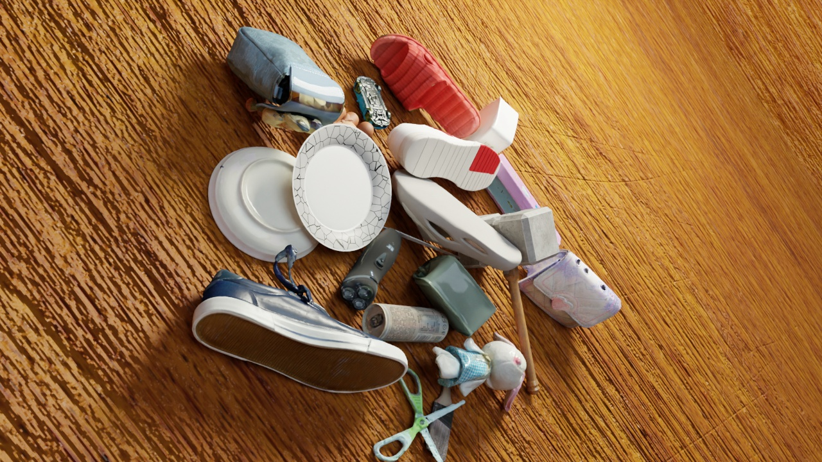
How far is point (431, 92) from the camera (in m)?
1.043
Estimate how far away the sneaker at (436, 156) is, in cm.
105.7
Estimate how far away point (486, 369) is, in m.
0.859
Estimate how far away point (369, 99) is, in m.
1.015
